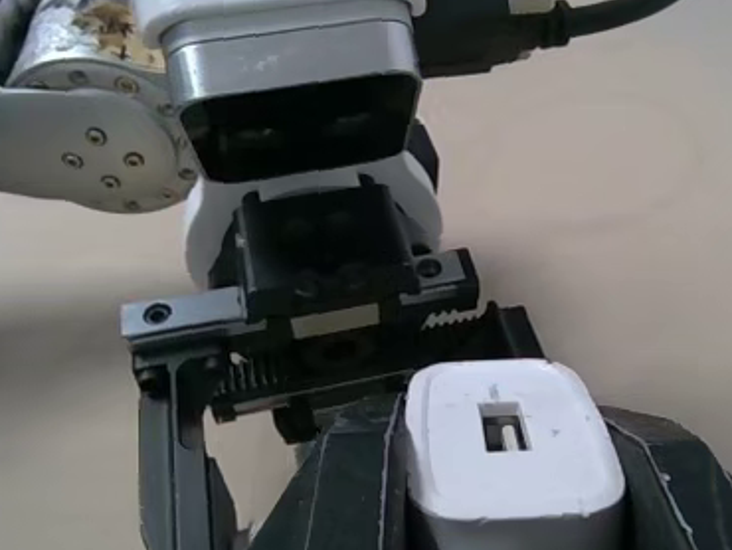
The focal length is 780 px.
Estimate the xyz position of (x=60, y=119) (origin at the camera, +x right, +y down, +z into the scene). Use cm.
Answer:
(-8.6, -4.4, 23.5)

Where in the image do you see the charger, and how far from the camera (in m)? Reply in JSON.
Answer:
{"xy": [505, 463], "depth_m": 0.076}

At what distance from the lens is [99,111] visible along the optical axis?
0.764 ft

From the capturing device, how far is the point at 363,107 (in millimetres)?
141

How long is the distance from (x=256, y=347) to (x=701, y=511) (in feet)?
0.377

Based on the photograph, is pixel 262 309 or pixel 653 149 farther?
pixel 653 149

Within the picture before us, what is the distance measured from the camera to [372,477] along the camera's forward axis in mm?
73

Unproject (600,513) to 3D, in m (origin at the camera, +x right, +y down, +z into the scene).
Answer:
(0.022, 0.022, 0.069)

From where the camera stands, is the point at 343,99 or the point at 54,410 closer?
the point at 343,99

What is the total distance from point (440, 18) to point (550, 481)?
10.9 cm

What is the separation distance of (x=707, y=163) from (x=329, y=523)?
314mm

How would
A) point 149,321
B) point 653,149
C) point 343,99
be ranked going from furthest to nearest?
point 653,149
point 149,321
point 343,99

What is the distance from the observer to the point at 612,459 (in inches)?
2.95

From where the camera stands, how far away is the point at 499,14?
0.511 ft

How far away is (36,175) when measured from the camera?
0.248 m

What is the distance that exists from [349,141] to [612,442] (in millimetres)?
92

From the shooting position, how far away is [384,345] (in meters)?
0.175

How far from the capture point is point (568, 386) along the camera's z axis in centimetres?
8.7
